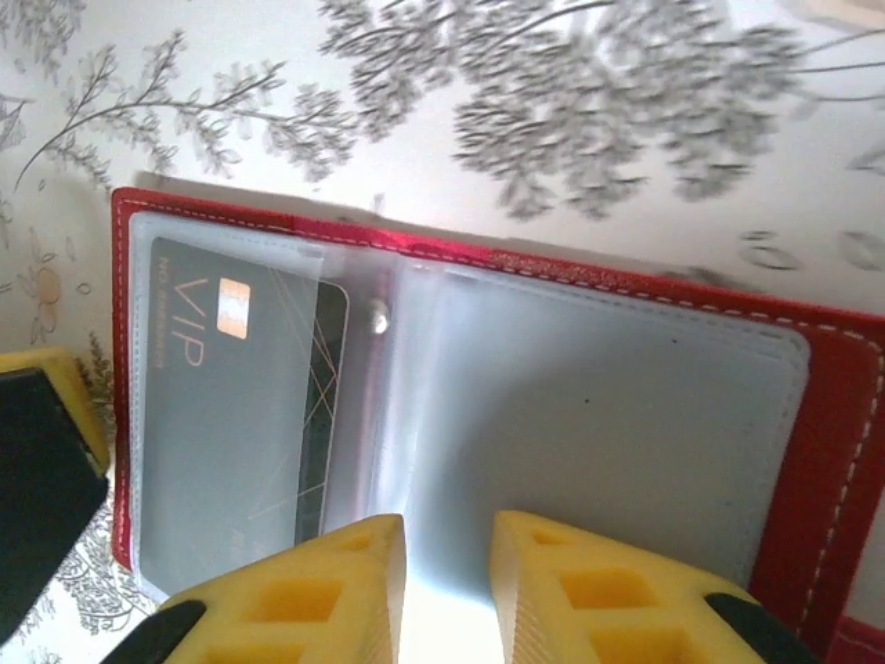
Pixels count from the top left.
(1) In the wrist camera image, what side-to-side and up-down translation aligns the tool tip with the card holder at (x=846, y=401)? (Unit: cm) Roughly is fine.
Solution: right by 5 / up by 3
